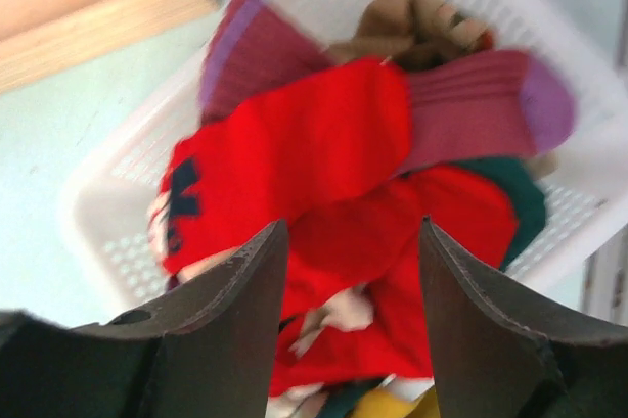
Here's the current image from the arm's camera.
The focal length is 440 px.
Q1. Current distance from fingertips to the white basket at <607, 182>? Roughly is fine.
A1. around 8 inches

